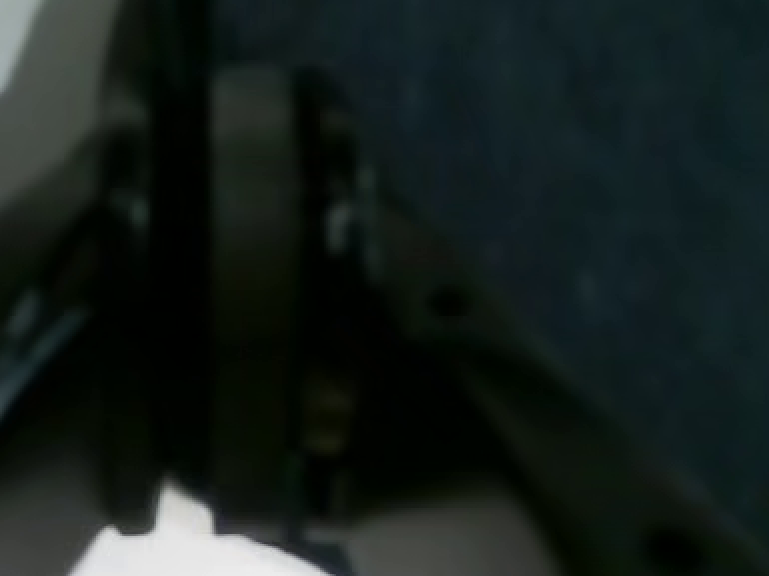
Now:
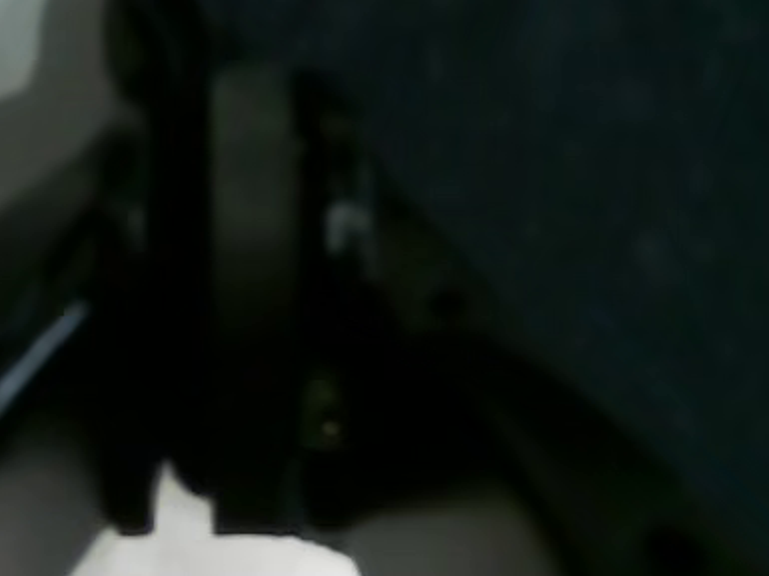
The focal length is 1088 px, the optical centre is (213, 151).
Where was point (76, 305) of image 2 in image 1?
on the gripper
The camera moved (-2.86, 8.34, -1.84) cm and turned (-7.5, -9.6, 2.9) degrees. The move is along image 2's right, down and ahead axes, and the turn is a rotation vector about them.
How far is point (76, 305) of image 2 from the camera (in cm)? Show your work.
In image 1: it moves with the camera, so can't triangulate
Estimated depth ≈ 8.6 cm
